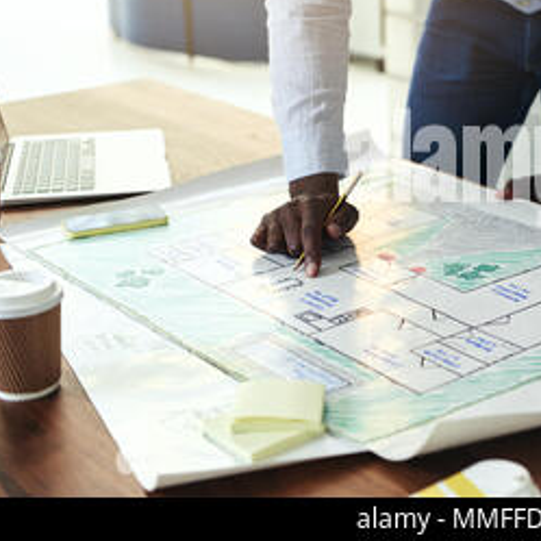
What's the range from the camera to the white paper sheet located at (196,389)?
5.3 feet
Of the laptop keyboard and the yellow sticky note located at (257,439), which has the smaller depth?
The yellow sticky note
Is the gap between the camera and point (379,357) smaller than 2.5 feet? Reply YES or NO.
NO
